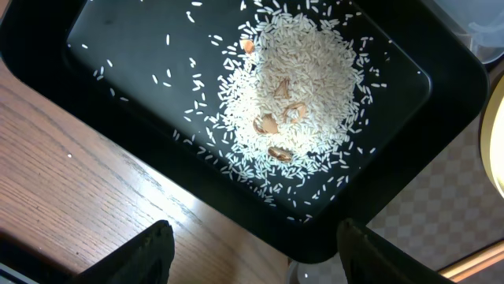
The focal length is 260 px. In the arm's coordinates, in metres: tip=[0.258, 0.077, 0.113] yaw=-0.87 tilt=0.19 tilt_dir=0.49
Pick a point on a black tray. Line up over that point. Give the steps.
Black tray: at (443, 94)
Spot straight below the gripper: (247, 144)
Offset right in the picture ~ 0.151 m
Offset up in the picture ~ 0.044 m
Picture right, in the arm's axes = (cos(yaw), sin(yaw)) = (cos(-0.87), sin(-0.87)) = (0.645, -0.764)
Picture up, in the arm's axes = (-sin(yaw), cos(yaw)) = (0.764, 0.645)
Move = offset right * picture right + offset up * picture up = 0.151 * (0.645, -0.764) + 0.044 * (0.764, 0.645) = (0.131, -0.087) m
New position = tip + move = (0.258, 0.077) + (0.131, -0.087) = (0.389, -0.010) m
Length of the move = sqrt(0.131**2 + (-0.087)**2) = 0.157 m
Lined up before moving (within 0.02 m)? 0.157 >= 0.02, so no
